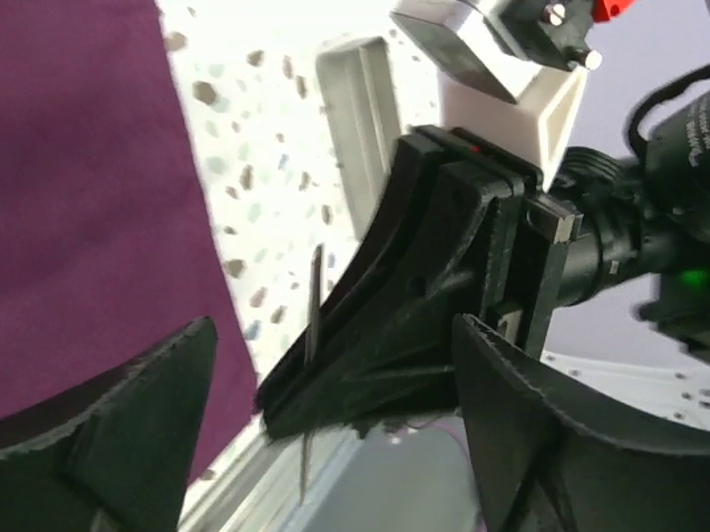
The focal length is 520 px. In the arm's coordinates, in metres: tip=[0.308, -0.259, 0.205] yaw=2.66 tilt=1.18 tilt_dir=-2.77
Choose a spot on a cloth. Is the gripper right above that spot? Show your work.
Cloth: at (72, 251)
Going straight down, the gripper lands at: (5, 268)
Gap right in the image ≈ 0.033 m
Gap up in the image ≈ 0.006 m
Image right, in the arm's axes = (cos(yaw), sin(yaw)) = (cos(2.66), sin(2.66)) = (-0.886, 0.463)
Image up, in the arm's axes = (-sin(yaw), cos(yaw)) = (-0.463, -0.886)
Move = gap right · image right + gap up · image up = 0.033 · (-0.886, 0.463) + 0.006 · (-0.463, -0.886) = (-0.032, 0.010) m
Goal = tip + move = (0.308, -0.259) + (-0.032, 0.010) = (0.276, -0.249) m
Length of the move = √((-0.032)² + 0.010²) = 0.034 m
Lined up (within 0.02 m)? 0.034 ≥ 0.02, so no
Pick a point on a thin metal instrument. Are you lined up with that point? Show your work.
Thin metal instrument: at (311, 340)
Going straight down, the gripper lands at: (5, 268)
Gap right in the image ≈ 0.029 m
Gap up in the image ≈ -0.016 m
Image right, in the arm's axes = (cos(yaw), sin(yaw)) = (cos(2.66), sin(2.66)) = (-0.886, 0.463)
Image up, in the arm's axes = (-sin(yaw), cos(yaw)) = (-0.463, -0.886)
Move = gap right · image right + gap up · image up = 0.029 · (-0.886, 0.463) + (-0.016) · (-0.463, -0.886) = (-0.018, 0.028) m
Goal = tip + move = (0.308, -0.259) + (-0.018, 0.028) = (0.290, -0.231) m
Length of the move = √((-0.018)² + 0.028²) = 0.033 m
Lined up (within 0.02 m)? 0.033 ≥ 0.02, so no
